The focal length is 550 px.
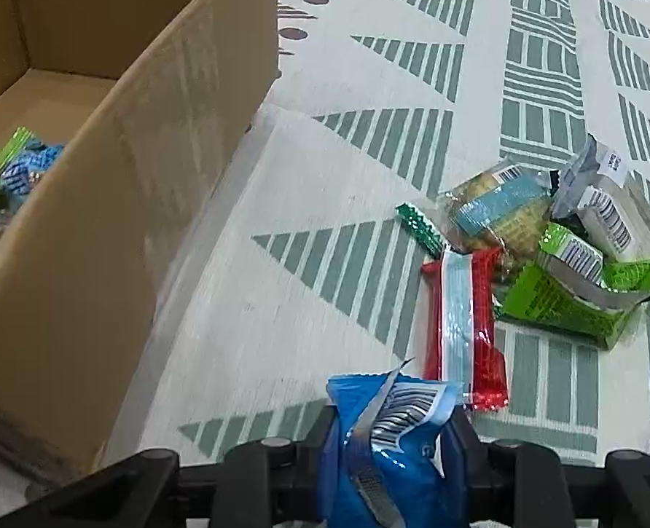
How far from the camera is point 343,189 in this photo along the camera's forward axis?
0.799 feet

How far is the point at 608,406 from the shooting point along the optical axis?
19.6cm

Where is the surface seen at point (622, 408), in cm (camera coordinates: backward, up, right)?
(-19.6, -6.0, 12.3)

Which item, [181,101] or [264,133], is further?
[264,133]

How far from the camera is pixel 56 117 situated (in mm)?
241

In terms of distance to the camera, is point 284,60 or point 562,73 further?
point 562,73

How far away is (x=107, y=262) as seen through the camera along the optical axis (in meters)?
0.129

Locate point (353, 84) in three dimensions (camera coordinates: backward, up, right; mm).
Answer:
(-288, 99, 14)

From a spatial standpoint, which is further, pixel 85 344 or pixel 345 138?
pixel 345 138

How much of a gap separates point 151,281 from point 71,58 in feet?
0.567

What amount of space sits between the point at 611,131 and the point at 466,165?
0.117 meters

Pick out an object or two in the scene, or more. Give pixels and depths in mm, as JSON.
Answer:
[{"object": "blue packet", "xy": [390, 462], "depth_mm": 123}, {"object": "counter", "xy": [544, 21], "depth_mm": 363}, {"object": "cardboard box", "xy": [122, 183], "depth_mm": 128}]

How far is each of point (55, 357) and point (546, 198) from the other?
0.205 meters

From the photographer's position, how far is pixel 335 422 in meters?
0.130

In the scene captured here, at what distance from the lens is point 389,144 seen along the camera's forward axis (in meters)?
0.264

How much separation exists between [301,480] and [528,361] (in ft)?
0.453

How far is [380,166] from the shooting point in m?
0.255

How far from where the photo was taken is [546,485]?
78 millimetres
